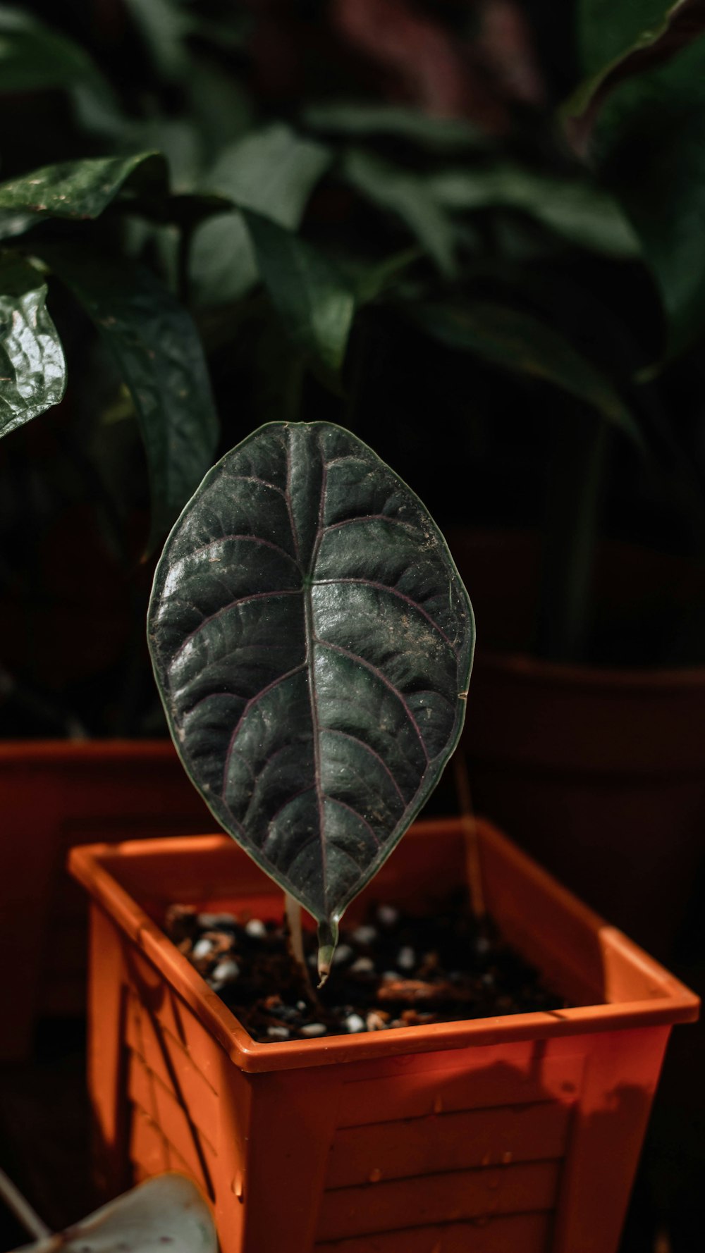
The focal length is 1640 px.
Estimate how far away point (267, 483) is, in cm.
36.8
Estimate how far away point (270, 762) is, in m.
0.339
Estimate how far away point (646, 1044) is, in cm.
40.0
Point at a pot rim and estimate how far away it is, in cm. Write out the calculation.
Position in the image: (390, 1039)
Edges: (69, 869), (696, 1014)
Span in pixels = √((696 − 69)² + (1014 − 869)²) = 644 px
True span ≈ 15.2 cm
Depth = focal length × true span / span in pixels = 1640 × 15.2 / 644 = 38.7 cm
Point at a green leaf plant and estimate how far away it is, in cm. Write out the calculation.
Position in the image: (310, 659)
Edges: (295, 426), (325, 975)
Span in pixels = √((325 − 295)² + (975 − 426)²) = 550 px
True span ≈ 11.7 cm
Depth = focal length × true span / span in pixels = 1640 × 11.7 / 550 = 34.9 cm
